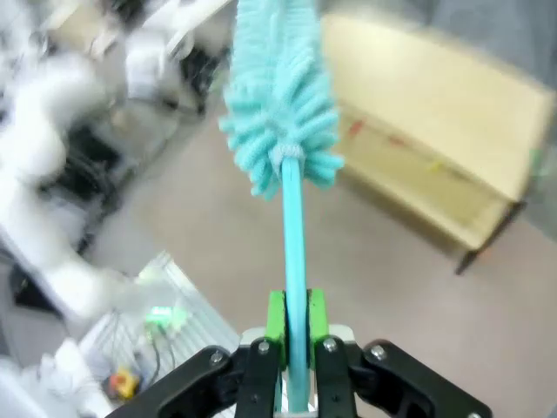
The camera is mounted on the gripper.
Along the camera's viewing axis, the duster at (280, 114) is 164 millimetres out.
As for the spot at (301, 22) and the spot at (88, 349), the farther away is the spot at (88, 349).
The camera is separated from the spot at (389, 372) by 88 millimetres.
